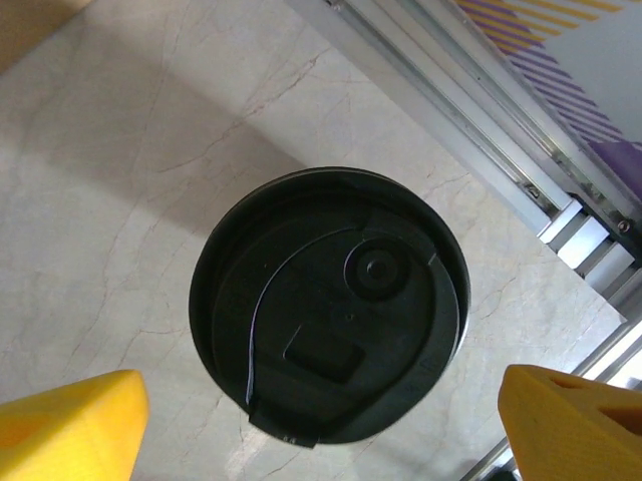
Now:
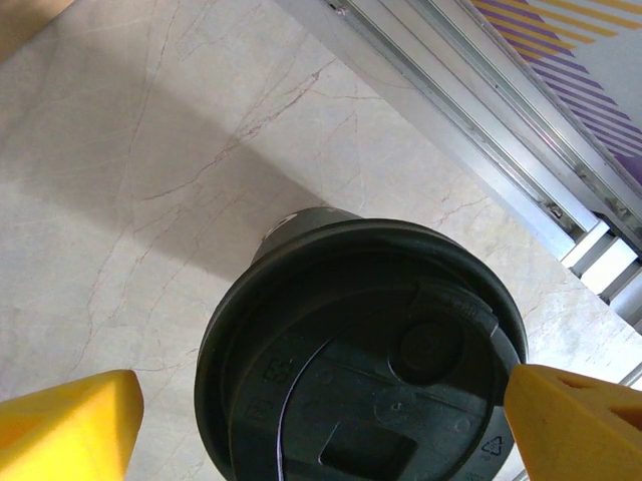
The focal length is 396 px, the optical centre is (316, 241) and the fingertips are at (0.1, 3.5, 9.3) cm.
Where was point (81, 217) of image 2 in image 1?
[100, 188]
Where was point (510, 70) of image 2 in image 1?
[490, 63]
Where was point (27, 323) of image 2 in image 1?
[47, 286]
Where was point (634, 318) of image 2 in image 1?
[608, 292]
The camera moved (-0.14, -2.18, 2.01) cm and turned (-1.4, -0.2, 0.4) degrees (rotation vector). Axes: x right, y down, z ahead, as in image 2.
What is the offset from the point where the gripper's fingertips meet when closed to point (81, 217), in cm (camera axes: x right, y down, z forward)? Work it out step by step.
In image 1: (100, 188)
Lens distortion: small
Corrected for the turn = (100, 188) rotated by (1.4, 0.2, -0.4) degrees = (101, 180)
Shift in y = 180 − 217 = -37 px
Pixels from centre = 180 − 241 = -61 px
Depth = (focal length × move down − pixels from centre × move ahead) ÷ shift = (396 × (-2.18) − (-61) × 2.01) ÷ (-37) = (-863.28 − (-122.61)) ÷ (-37) = -740.67 ÷ (-37) = 20.0 cm
Right of the camera = (x − centre x) × depth ÷ focal length = (81 − 316) × 20.0 ÷ 396 = -11.9 cm
Down from the camera = (y − centre y) × depth ÷ focal length = (217 − 241) × 20.0 ÷ 396 = -1.2 cm
From the fingertips = (right, down, depth) − fingertips = (-11.9, -1.2, 20.0) − (0.1, 3.5, 9.3) = (-12.0, -4.7, 10.7) cm
Is that point where the fingertips would close? no
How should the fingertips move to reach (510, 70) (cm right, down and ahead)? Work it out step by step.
In image 1: (490, 63)
Lens distortion: small
Corrected for the turn = (490, 63) rotated by (1.4, 0.2, -0.4) degrees = (492, 50)
Shift in y = 50 − 70 = -20 px
Pixels from centre = 50 − 241 = -191 px
Depth = (focal length × move down − pixels from centre × move ahead) ÷ shift = (396 × (-2.18) − (-191) × 2.01) ÷ (-20) = (-863.28 − (-383.91)) ÷ (-20) = -479.37 ÷ (-20) = 24.0 cm
Right of the camera ≈ 11.8 cm
Down from the camera ≈ -10.5 cm
From the fingertips = (right, down, depth) − fingertips = (11.8, -10.5, 24.0) − (0.1, 3.5, 9.3) = (11.7, -14.0, 14.7) cm
Is that point where the fingertips would close? no
